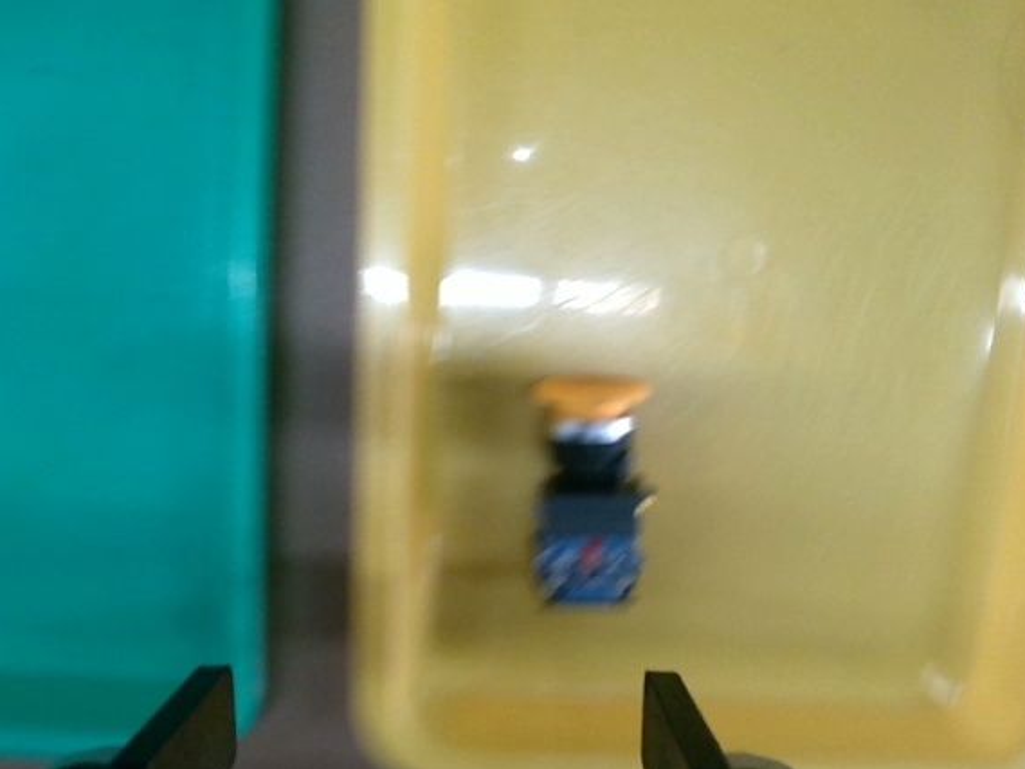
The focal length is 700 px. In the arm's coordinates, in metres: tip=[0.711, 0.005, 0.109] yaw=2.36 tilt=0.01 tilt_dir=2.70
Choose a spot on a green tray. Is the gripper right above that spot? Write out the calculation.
Green tray: at (92, 135)
Where the gripper would land: (456, 560)
Gap right in the image ≈ -0.125 m
Gap up in the image ≈ 0.157 m
Image right, in the arm's axes = (cos(yaw), sin(yaw)) = (cos(2.36), sin(2.36)) = (-0.710, 0.704)
Image up, in the arm's axes = (-sin(yaw), cos(yaw)) = (-0.704, -0.710)
Move = gap right × image right + gap up × image up = -0.125 × (-0.710, 0.704) + 0.157 × (-0.704, -0.710) = (-0.022, -0.199) m
Target = tip + move = (0.711, 0.005) + (-0.022, -0.199) = (0.689, -0.194) m
Distance to move = √((-0.022)² + (-0.199)²) = 0.200 m
Lined up (within 0.02 m)? 0.200 ≥ 0.02, so no
